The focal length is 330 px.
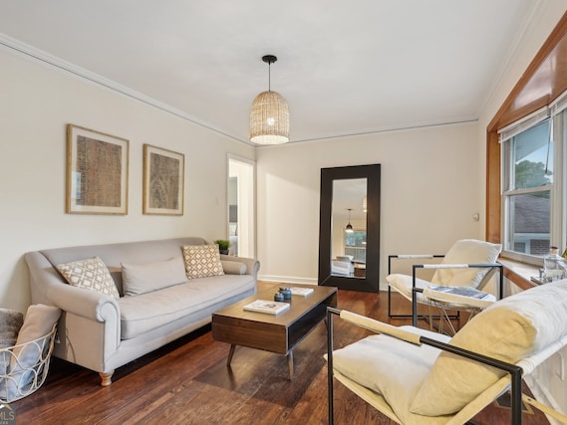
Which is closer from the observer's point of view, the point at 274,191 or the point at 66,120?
the point at 66,120

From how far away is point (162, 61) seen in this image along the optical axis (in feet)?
8.90

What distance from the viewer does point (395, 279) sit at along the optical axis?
3314mm

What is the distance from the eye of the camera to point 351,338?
295 cm

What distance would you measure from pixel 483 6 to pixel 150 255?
11.0 ft

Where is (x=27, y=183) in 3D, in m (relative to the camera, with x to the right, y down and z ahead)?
(-2.00, -0.23, 2.47)

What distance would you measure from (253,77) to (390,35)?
1227 mm

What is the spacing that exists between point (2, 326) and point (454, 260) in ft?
12.4

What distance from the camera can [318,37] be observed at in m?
2.39

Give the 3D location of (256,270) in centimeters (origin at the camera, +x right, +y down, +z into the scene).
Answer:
(-33, 70, 391)

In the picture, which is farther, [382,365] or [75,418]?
[75,418]

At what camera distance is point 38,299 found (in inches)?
93.5

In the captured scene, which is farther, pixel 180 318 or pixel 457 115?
pixel 457 115

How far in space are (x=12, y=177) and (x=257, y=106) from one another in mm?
1937

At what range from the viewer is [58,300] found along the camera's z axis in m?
2.20

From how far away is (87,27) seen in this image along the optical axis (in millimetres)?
2223

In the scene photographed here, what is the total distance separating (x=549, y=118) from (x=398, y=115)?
1868 mm

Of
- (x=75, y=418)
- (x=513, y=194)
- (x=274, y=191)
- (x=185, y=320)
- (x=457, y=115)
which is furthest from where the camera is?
(x=274, y=191)

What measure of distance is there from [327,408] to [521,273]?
1.77 m

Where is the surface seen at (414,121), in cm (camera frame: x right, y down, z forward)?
(178, -124, 453)

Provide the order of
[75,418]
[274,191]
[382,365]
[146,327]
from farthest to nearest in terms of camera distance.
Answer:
[274,191] → [146,327] → [75,418] → [382,365]

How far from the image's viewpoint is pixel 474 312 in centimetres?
272

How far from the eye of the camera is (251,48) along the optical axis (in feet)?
8.27
